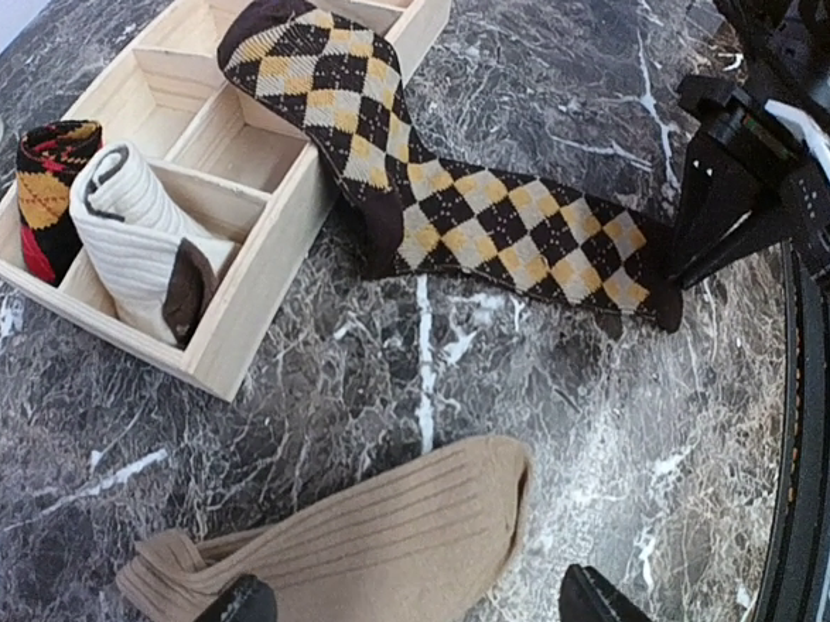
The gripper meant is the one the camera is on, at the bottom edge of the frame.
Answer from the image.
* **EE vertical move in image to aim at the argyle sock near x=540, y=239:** up
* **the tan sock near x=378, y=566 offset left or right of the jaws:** left 1.4 cm
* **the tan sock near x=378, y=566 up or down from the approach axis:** down
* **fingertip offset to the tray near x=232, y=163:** left 10.6 cm, up 7.7 cm and forward 21.3 cm
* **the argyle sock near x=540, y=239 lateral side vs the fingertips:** right
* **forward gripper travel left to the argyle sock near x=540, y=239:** 18.2 cm
